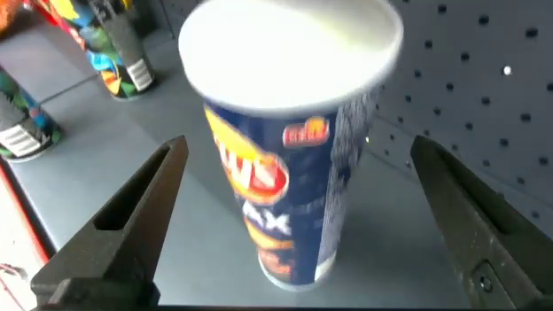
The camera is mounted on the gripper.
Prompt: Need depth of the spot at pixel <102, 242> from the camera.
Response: 2.9 inches

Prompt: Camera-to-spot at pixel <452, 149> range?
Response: 9.7 inches

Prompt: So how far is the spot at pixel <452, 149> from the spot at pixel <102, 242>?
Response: 10.3 inches

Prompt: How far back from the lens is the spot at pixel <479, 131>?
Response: 8.8 inches

